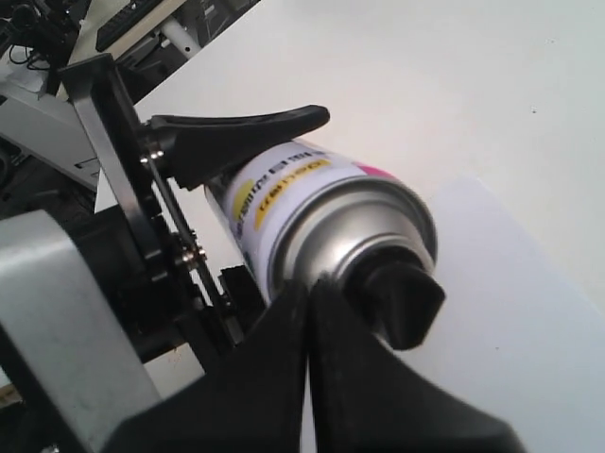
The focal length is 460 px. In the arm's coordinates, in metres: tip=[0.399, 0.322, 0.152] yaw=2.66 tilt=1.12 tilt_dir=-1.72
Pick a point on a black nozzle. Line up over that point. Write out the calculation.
Black nozzle: pixel (402, 295)
Spot straight below the gripper: (492, 452)
Error right in the picture ≈ 0.024 m (measured in the arm's xy plane; from this camera angle, the point appears left of the landing spot)
Error up in the picture ≈ 0.009 m
Picture right, in the arm's axes = (cos(yaw), sin(yaw)) = (cos(2.66), sin(2.66)) = (-0.886, 0.463)
Picture up, in the arm's axes = (-sin(yaw), cos(yaw)) = (-0.463, -0.886)
Move = error right · picture right + error up · picture up = 0.024 · (-0.886, 0.463) + 0.009 · (-0.463, -0.886) = (-0.025, 0.003) m
Goal = tip + move = (0.399, 0.322) + (-0.025, 0.003) = (0.374, 0.325) m
Distance to move = √((-0.025)² + 0.003²) = 0.025 m
Lined up before the move (within 0.02 m)? 0.025 ≥ 0.02, so no
